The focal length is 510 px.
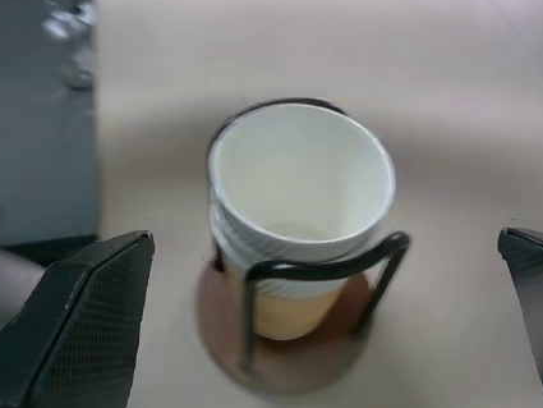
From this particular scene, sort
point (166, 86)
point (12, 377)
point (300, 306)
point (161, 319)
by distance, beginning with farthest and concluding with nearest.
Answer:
point (166, 86), point (161, 319), point (300, 306), point (12, 377)

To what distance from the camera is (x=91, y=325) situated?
0.072m

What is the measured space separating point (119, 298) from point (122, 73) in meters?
0.336

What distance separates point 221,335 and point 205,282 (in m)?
0.033

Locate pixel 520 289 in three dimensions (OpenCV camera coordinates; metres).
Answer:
(0.047, 0.016, 0.094)

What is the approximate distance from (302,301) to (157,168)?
6.68 inches

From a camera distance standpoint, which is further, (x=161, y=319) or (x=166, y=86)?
(x=166, y=86)

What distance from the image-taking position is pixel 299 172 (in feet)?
0.746

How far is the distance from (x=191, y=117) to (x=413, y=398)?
23.7 cm

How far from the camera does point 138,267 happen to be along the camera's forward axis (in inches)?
3.69

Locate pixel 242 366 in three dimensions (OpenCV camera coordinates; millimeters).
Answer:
(-15, 86, 269)

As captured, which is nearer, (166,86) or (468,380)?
(468,380)

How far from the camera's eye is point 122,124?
358 mm

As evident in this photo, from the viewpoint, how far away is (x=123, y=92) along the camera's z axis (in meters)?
0.376

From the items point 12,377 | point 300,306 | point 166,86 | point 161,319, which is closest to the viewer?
point 12,377

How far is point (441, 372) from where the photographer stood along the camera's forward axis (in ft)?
0.894

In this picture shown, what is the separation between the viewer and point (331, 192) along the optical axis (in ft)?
0.742

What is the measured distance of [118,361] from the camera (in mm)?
82

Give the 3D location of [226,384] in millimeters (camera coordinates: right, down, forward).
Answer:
(-23, 95, 266)

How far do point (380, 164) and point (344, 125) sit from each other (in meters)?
0.023

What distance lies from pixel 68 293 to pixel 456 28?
0.455 meters

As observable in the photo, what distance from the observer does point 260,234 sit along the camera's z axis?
0.179m

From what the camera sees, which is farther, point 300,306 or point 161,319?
point 161,319
